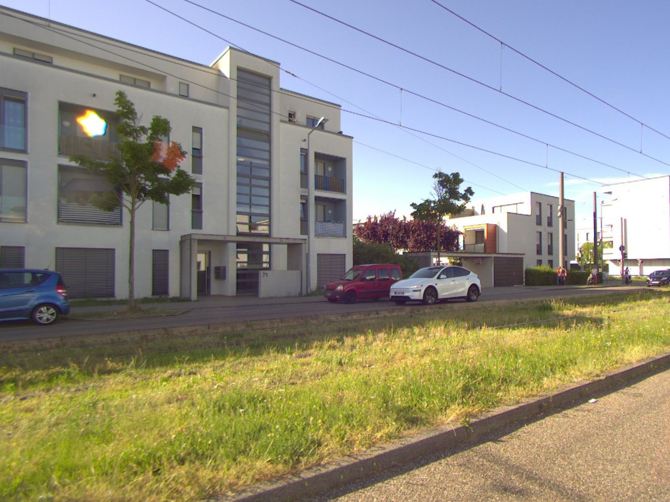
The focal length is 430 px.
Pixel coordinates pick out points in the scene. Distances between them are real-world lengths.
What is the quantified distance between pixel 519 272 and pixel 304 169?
20112mm

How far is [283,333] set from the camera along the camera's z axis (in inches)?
370

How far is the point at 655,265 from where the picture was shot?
234 feet

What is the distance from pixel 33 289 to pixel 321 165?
64.1ft

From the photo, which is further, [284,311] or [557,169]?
[557,169]

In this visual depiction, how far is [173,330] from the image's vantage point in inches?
399

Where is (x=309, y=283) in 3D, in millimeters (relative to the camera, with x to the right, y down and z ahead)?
(-1553, 1927, 26992)

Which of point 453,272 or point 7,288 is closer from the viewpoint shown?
point 7,288

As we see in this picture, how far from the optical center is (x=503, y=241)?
40.0 m

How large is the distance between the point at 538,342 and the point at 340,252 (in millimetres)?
21735

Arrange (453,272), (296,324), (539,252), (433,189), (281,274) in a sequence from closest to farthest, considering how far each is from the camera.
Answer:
(296,324)
(453,272)
(281,274)
(433,189)
(539,252)

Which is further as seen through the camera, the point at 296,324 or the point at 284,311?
the point at 284,311

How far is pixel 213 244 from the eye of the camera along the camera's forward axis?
2499 centimetres

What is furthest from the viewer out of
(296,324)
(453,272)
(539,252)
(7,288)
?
(539,252)

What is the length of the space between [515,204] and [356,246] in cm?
2189

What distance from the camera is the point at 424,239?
129ft

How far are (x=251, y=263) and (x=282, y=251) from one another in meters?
1.98

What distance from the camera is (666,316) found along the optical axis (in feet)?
29.6

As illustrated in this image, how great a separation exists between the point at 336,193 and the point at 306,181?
5.55 metres

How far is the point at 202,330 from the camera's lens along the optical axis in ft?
34.1

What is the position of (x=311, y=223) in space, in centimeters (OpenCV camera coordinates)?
(-144, -165, 2714)

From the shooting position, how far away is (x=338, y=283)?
63.3 feet

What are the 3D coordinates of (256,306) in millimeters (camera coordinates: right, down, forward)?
(-2934, 2026, 16526)
